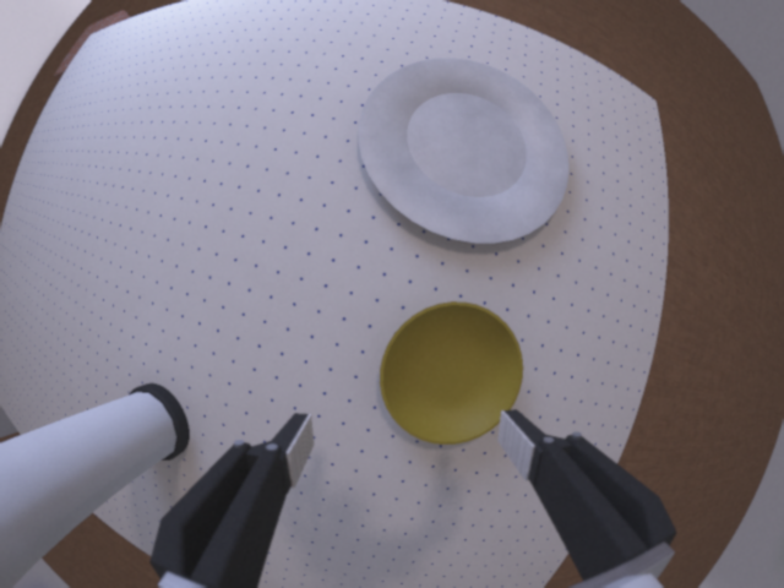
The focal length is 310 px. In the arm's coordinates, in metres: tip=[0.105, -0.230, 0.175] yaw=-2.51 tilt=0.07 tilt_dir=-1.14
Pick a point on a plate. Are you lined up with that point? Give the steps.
Plate: pixel (463, 150)
Going straight down, the gripper lands at: (398, 382)
Error right in the image ≈ 0.066 m
Error up in the image ≈ 0.219 m
Image right, in the arm's axes = (cos(yaw), sin(yaw)) = (cos(-2.51), sin(-2.51)) = (-0.807, -0.590)
Image up, in the arm's axes = (-sin(yaw), cos(yaw)) = (0.590, -0.807)
Move = error right * image right + error up * image up = 0.066 * (-0.807, -0.590) + 0.219 * (0.590, -0.807) = (0.076, -0.216) m
Target = tip + move = (0.105, -0.230) + (0.076, -0.216) = (0.181, -0.446) m
Distance to move = sqrt(0.076^2 + (-0.216)^2) = 0.229 m
Lined up (within 0.02 m)? 0.229 >= 0.02, so no
